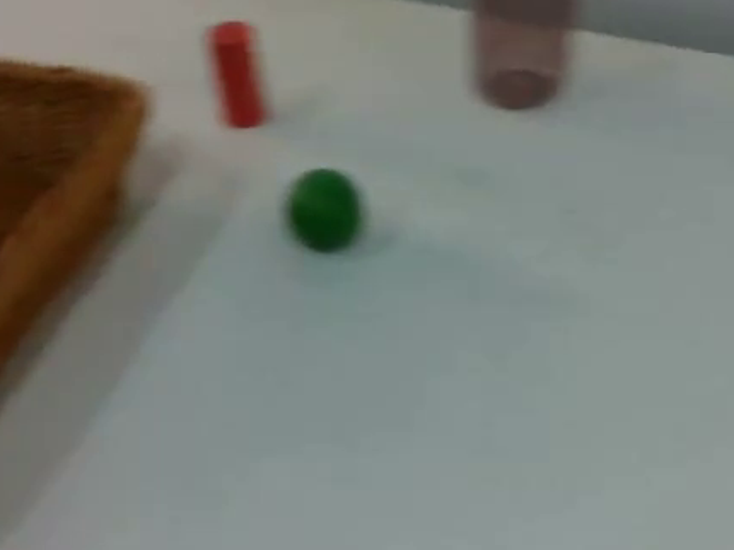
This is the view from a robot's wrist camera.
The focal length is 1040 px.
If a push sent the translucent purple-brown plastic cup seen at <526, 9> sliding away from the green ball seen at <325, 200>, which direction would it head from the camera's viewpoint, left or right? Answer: Right.
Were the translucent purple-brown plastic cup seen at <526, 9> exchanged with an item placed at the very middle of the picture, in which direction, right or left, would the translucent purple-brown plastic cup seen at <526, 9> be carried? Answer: Left.
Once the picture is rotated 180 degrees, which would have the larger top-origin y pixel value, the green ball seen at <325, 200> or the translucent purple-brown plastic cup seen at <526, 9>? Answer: The translucent purple-brown plastic cup.
